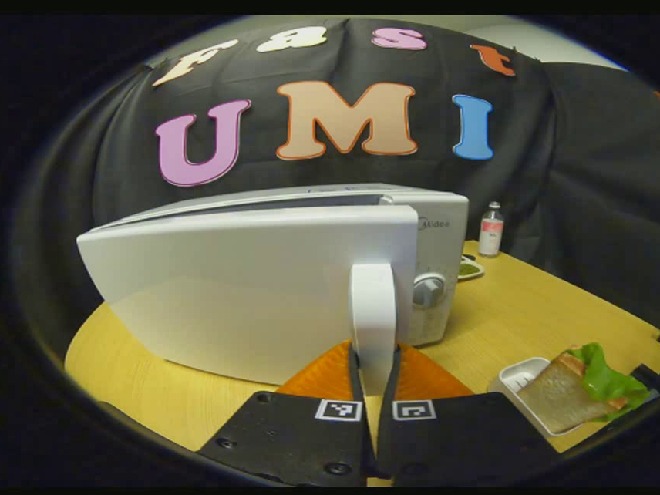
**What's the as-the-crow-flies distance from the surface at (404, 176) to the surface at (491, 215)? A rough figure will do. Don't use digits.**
Twenty-eight centimetres

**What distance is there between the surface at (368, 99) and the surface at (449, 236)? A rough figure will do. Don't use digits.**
Fifty-four centimetres

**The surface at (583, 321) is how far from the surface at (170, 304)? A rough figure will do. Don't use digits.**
Sixty-one centimetres

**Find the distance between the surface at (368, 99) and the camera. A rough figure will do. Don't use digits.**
Fifty-four centimetres

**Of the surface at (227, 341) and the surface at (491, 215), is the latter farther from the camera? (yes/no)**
Yes

